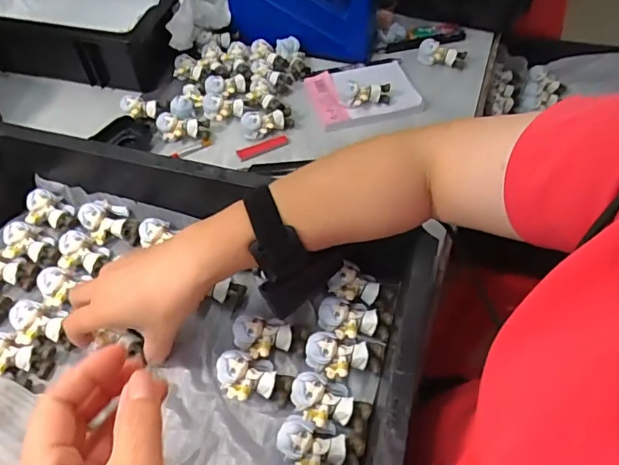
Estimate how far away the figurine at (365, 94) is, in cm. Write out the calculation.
Edges: (339, 93), (390, 96)
Actual span ≈ 6.4 cm
Span in the image = √((390 − 339)² + (96 − 93)²) = 51 px
Focal length ≈ 490 px
Distance = focal length × actual span ÷ span in the image = 490 × 6.4 ÷ 51 = 61.5 cm
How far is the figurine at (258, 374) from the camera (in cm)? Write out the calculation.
Edges: (216, 369), (290, 390)
Actual span ≈ 6.5 cm
Span in the image = √((290 − 216)² + (390 − 369)²) = 77 px
Distance = focal length × actual span ÷ span in the image = 490 × 6.5 ÷ 77 = 41.4 cm
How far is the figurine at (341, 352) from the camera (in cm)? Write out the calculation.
Edges: (305, 355), (370, 355)
Actual span ≈ 5.6 cm
Span in the image = 370 − 305 = 65 px
Distance = focal length × actual span ÷ span in the image = 490 × 5.6 ÷ 65 = 42.2 cm
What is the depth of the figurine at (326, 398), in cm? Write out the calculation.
Edges: (291, 386), (353, 407)
Actual span ≈ 5.2 cm
Span in the image = √((353 − 291)² + (407 − 386)²) = 65 px
Distance = focal length × actual span ÷ span in the image = 490 × 5.2 ÷ 65 = 39.2 cm
